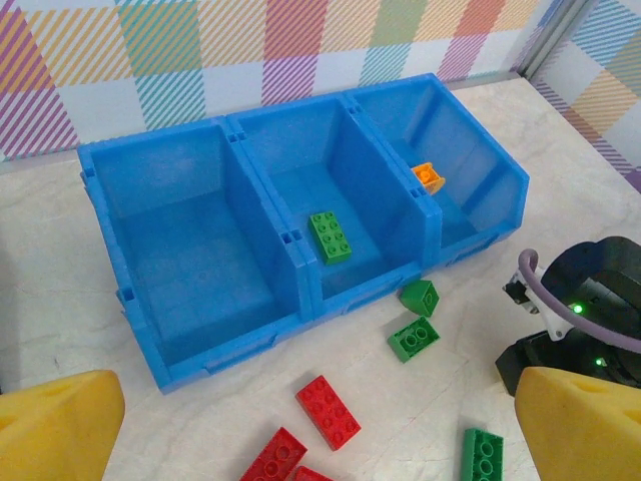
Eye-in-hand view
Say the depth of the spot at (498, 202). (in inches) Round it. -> 20 inches
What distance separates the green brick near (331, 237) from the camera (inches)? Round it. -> 19 inches
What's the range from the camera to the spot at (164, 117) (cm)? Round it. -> 56 centimetres
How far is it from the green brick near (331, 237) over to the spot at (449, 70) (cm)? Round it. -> 48 centimetres
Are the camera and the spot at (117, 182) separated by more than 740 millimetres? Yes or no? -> No
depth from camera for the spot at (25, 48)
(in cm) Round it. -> 42 centimetres
